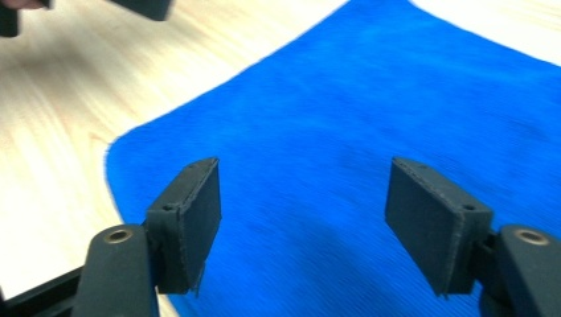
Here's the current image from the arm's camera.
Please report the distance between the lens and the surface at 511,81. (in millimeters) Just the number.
208

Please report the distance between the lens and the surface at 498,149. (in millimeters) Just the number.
175

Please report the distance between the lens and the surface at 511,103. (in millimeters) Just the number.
195

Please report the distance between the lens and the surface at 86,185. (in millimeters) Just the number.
170

